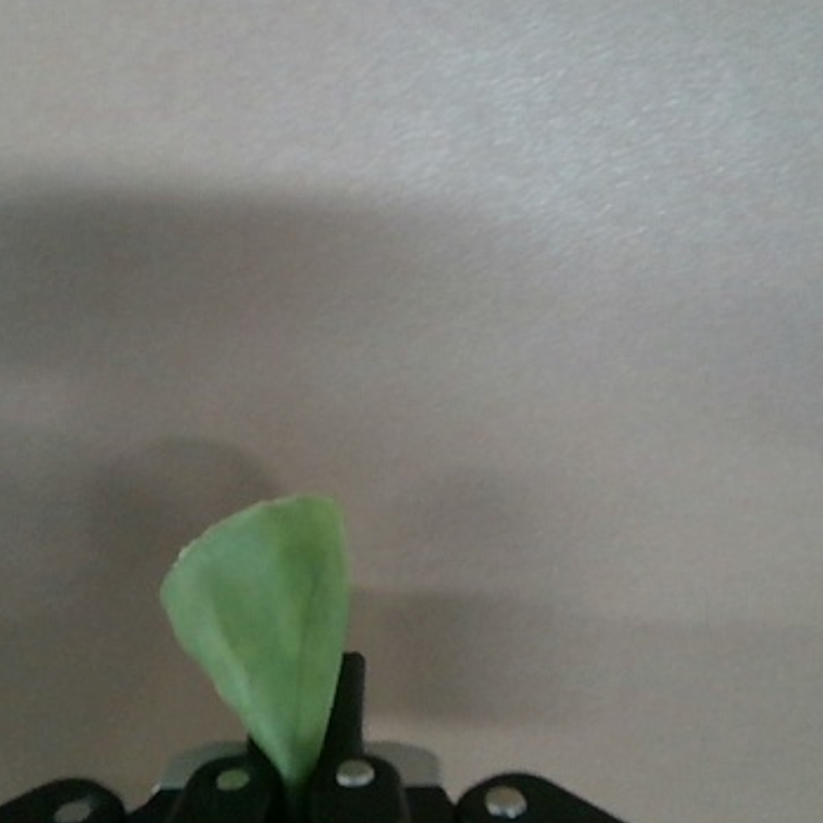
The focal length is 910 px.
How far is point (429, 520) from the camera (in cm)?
17.3
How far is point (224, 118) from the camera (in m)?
0.159
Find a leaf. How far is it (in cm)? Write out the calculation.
Location: (259, 589)
Endpoints: (215, 685), (349, 585)
Size in pixels = sqrt((349 - 215)^2 + (685 - 585)^2) = 167 px
Real size: about 2.5 cm
Distance = focal length * real size / size in pixels = 910 * 2.5 / 167 = 13.6 cm
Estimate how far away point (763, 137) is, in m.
0.162
